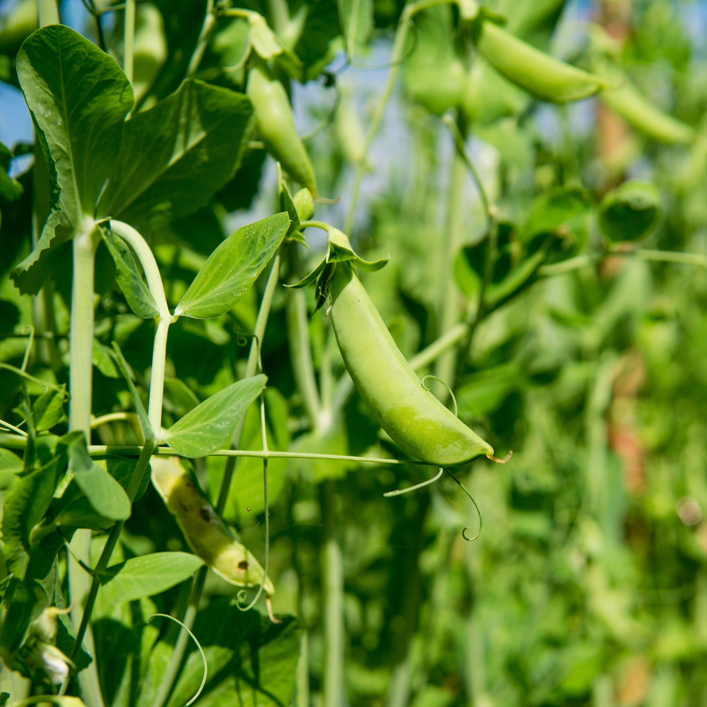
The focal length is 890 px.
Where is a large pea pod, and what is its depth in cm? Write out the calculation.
Position in the image: (394, 381)
Endpoints: (332, 280), (454, 464)
Apparent size = √((454 − 332)² + (464 − 280)²) = 221 px
True size ≈ 7.0 cm
Distance = focal length × true size ÷ apparent size = 890 × 7.0 ÷ 221 = 28.2 cm
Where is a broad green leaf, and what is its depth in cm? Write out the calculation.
Position in the image: (70, 128)
Endpoints: (41, 283), (77, 33)
Apparent size = √((77 − 41)² + (283 − 33)²) = 253 px
True size ≈ 8.1 cm
Distance = focal length × true size ÷ apparent size = 890 × 8.1 ÷ 253 = 28.5 cm
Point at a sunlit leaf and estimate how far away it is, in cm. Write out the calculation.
Position in the image: (176, 154)
Endpoints: (111, 216), (240, 93)
Apparent size = √((240 − 111)² + (216 − 93)²) = 178 px
True size ≈ 6.4 cm
Distance = focal length × true size ÷ apparent size = 890 × 6.4 ÷ 178 = 32.0 cm
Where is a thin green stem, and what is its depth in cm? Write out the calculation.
Position in the image: (253, 454)
Endpoints: (22, 437), (432, 466)
Apparent size = √((432 − 22)² + (466 − 437)²) = 411 px
True size ≈ 12.7 cm
Distance = focal length × true size ÷ apparent size = 890 × 12.7 ÷ 411 = 27.5 cm
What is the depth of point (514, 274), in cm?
42.1
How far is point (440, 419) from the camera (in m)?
0.278
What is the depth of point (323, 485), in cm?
39.2
